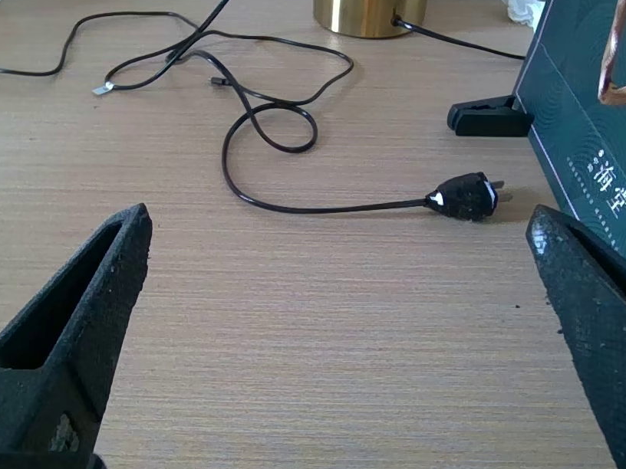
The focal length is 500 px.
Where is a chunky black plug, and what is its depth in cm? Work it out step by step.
Position in the image: (464, 198)
Edge pixels: (437, 189), (498, 201)
Apparent size = √((498 − 437)² + (201 − 189)²) = 62 px
Actual size ≈ 4.0 cm
Distance from the camera = focal length × actual size / apparent size = 500 × 4.0 / 62 = 32.3 cm
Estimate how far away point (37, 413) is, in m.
0.065
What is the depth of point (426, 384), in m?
0.246
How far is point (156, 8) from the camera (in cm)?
54.6
